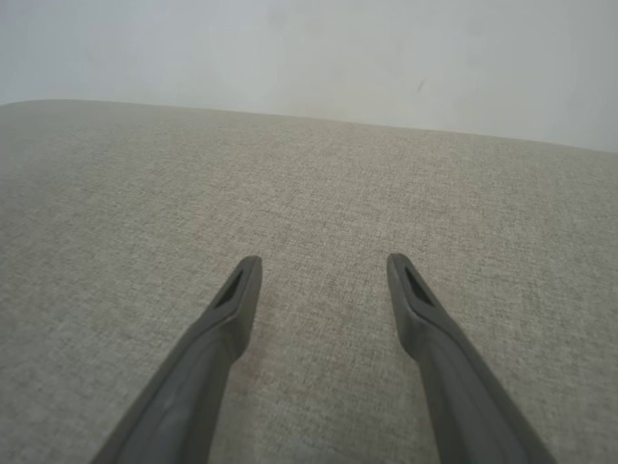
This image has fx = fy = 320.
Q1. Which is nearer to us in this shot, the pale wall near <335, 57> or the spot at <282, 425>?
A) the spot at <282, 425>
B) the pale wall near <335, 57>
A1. A

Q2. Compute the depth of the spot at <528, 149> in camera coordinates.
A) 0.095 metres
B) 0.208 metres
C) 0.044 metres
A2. B

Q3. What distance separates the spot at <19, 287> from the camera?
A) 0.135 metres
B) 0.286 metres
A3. A

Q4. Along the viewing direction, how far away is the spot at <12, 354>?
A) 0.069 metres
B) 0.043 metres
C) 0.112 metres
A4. C

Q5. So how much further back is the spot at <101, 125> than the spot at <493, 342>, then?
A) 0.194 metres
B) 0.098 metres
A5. A

